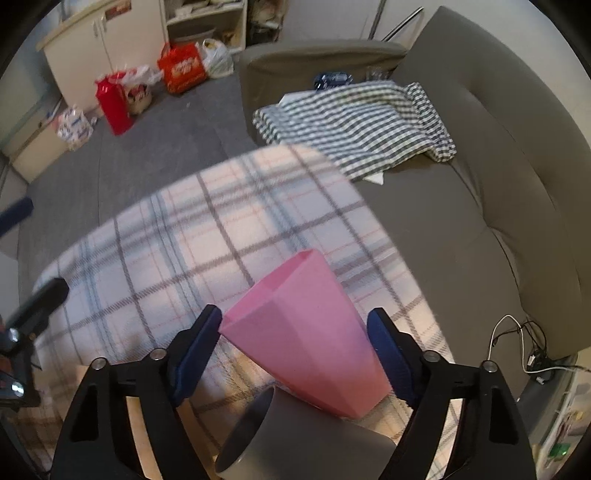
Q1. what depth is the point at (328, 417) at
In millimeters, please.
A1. About 105 mm from the camera.

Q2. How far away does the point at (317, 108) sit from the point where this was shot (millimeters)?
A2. The camera is 486 mm from the point at (317, 108).

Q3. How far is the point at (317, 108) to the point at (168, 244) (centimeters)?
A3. Best guess: 49.4 cm.

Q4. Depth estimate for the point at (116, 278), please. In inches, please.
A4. Estimated at 5.8 in.

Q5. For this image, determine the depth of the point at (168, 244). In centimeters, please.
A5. 16.5 cm or so.

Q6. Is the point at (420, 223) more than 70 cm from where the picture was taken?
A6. no

